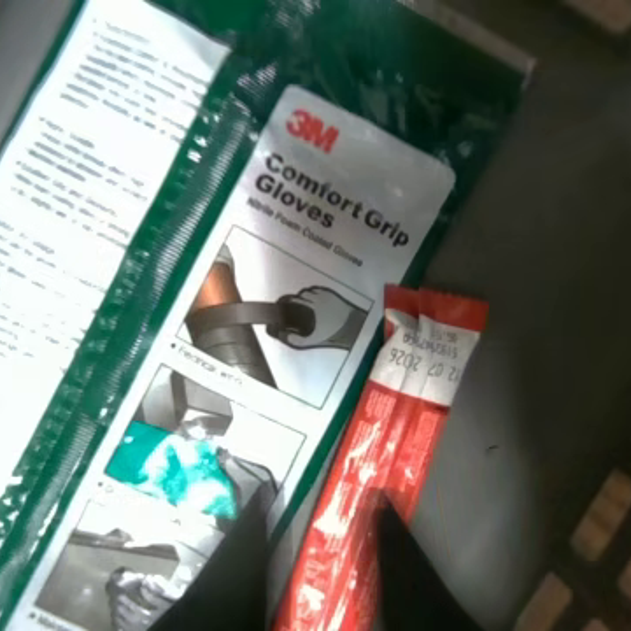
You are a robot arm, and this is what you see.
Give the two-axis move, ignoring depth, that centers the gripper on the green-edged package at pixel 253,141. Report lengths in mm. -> Roughly 22 mm to the left and 44 mm up.
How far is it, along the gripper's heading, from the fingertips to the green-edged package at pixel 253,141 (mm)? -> Looks like 109 mm.
